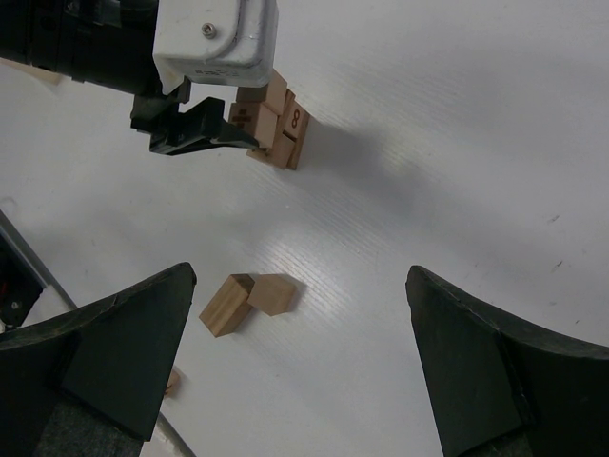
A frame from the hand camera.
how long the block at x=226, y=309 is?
From one end to the other, the block at x=226, y=309 is roughly 6.5 centimeters.
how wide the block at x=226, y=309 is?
The physical width of the block at x=226, y=309 comes out to 3.8 centimeters.
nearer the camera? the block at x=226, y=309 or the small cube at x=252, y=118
In this photo, of the block at x=226, y=309 and the small cube at x=252, y=118, the one closer to the camera is the small cube.
